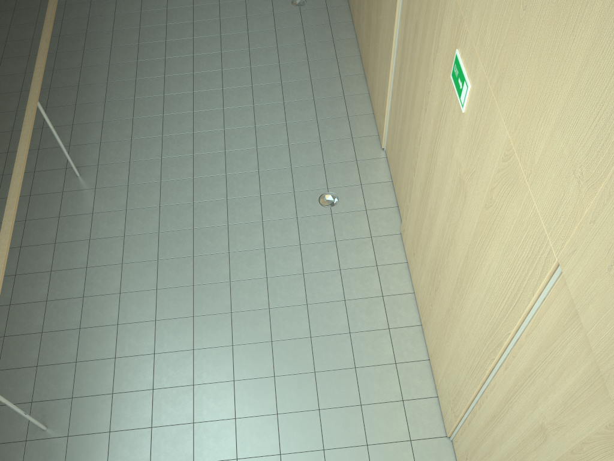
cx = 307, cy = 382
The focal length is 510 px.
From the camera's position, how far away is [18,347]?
14.0ft

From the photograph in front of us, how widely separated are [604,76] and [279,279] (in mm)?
3125

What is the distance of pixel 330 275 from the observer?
444 cm

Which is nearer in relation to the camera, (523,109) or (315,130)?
(523,109)

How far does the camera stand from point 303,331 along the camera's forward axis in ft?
13.8

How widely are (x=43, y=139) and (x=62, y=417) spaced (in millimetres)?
3252

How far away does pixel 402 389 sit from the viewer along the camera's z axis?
12.9 ft

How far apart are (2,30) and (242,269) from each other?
4.87m

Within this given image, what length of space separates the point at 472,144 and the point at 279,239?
228 cm

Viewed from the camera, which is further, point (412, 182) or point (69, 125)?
point (69, 125)

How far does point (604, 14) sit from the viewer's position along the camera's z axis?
150cm

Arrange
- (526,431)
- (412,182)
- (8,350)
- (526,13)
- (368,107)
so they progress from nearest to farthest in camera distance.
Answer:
1. (526,13)
2. (526,431)
3. (412,182)
4. (8,350)
5. (368,107)

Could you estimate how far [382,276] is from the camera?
4.41m

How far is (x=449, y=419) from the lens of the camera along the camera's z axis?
3644 millimetres

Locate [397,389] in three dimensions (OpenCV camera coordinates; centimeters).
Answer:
(70, 5, 395)

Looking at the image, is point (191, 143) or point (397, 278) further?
point (191, 143)

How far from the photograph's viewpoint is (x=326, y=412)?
3891mm

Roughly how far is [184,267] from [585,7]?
3549 millimetres

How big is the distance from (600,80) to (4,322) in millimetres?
4517

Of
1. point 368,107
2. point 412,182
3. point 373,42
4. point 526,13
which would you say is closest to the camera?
point 526,13

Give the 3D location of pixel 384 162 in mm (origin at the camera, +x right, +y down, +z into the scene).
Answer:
(759, -2150, 4980)

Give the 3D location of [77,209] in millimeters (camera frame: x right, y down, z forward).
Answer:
(-2212, -1666, 4901)

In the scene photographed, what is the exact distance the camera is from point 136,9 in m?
6.28
